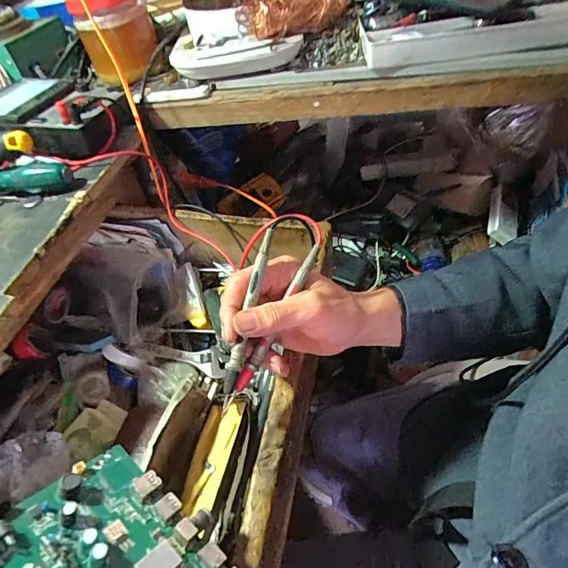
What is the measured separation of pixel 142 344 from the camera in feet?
1.63

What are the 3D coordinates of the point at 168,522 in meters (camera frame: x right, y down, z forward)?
(-0.075, 0.156, 0.280)

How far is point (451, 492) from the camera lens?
0.39m

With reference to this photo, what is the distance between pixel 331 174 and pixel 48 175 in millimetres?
613

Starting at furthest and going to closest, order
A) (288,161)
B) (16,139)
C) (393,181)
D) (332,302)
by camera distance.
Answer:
1. (288,161)
2. (393,181)
3. (16,139)
4. (332,302)

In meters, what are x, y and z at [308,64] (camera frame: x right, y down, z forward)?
(0.030, -0.266, 0.509)

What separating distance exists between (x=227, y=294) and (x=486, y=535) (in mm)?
254

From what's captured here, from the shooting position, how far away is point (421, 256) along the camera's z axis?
0.76 meters

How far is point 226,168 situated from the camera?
966 mm

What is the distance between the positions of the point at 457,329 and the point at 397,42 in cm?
31.2

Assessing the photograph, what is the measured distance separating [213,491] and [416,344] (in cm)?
23.3

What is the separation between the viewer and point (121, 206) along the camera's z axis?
1.789ft

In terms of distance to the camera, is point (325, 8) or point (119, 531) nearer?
point (119, 531)

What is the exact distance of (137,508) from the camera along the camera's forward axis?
0.928 feet

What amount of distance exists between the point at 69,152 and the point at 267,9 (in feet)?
0.94

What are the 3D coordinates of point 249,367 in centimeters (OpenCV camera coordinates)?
(-2.7, 6.4, 32.7)

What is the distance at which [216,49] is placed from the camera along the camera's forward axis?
0.51m

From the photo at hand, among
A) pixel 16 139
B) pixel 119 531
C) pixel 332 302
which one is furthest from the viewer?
pixel 16 139

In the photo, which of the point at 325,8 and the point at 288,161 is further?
the point at 288,161

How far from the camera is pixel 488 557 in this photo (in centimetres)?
29.4

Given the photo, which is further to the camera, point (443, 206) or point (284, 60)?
point (443, 206)

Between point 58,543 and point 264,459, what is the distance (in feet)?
0.47

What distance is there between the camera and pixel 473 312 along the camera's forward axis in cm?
38.0
